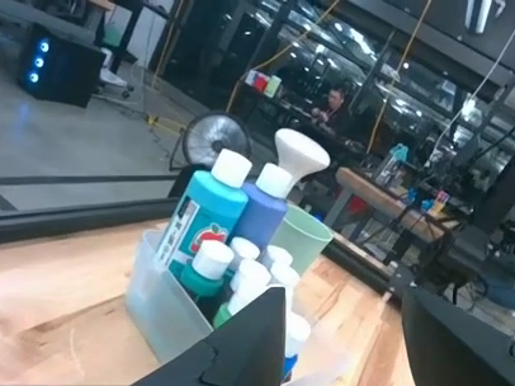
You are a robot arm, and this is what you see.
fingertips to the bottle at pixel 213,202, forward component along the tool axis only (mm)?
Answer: about 216mm
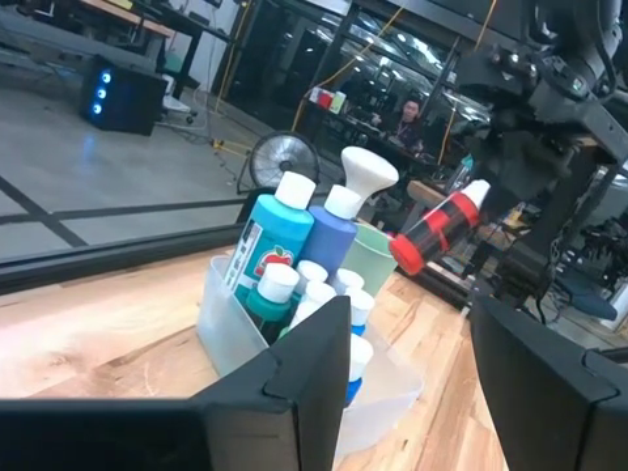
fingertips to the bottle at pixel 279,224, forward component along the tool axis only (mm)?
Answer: about 217mm
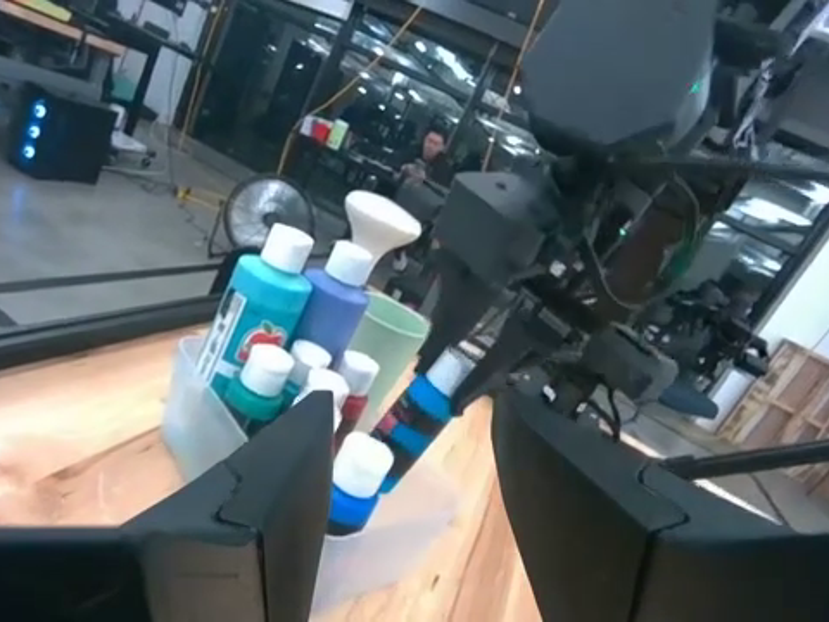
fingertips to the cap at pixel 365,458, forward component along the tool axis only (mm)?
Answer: about 145mm
